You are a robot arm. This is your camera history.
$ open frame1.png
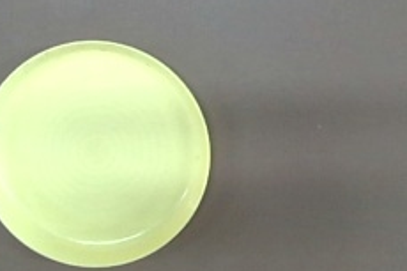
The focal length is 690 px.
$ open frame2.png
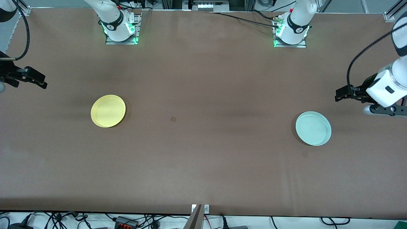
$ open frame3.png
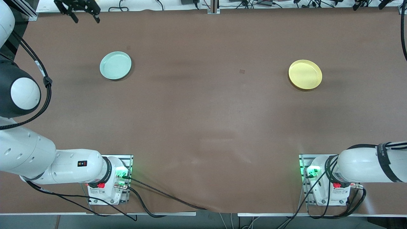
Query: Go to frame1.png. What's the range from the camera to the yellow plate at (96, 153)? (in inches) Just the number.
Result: 22.1
